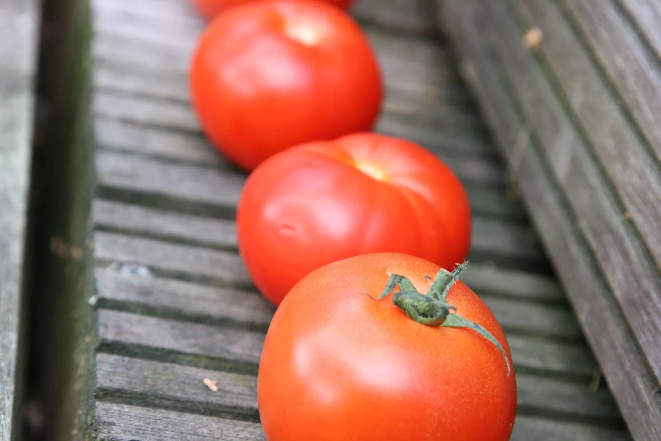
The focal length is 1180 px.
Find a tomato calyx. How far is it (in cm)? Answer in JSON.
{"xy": [436, 304], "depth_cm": 30.1}
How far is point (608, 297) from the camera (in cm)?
39.6
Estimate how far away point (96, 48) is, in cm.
50.4
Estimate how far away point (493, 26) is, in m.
0.52
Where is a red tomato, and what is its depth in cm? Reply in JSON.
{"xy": [347, 208], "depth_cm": 36.0}
